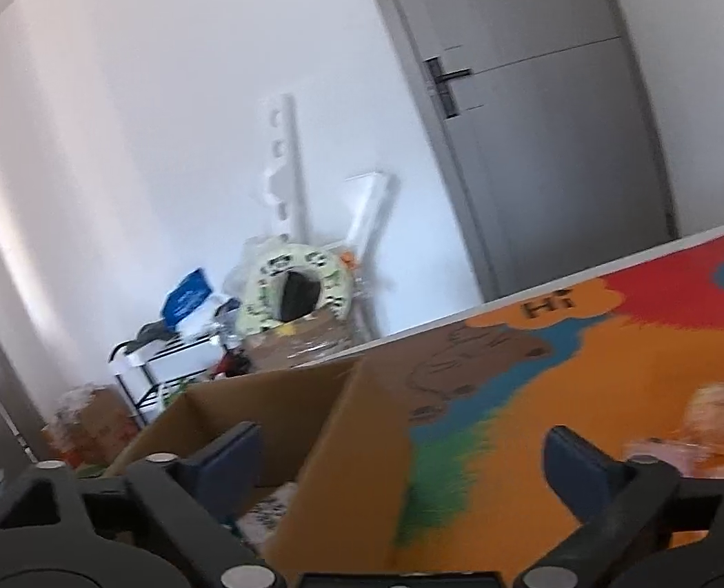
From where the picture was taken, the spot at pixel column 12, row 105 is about 193.4cm away.
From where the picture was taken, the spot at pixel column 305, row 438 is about 34.3cm away.
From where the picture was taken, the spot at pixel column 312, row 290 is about 178.8cm away.
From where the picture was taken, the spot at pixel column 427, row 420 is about 39.9cm away.
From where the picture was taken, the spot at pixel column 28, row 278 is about 224.9cm away.
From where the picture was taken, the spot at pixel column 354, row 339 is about 185.3cm away.
